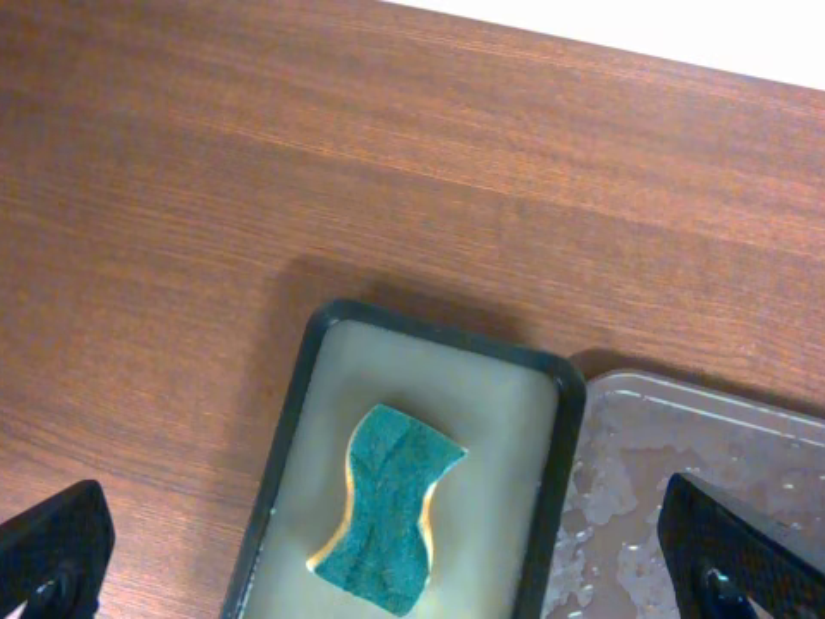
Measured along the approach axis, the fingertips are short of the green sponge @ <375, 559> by 17.3 centimetres.
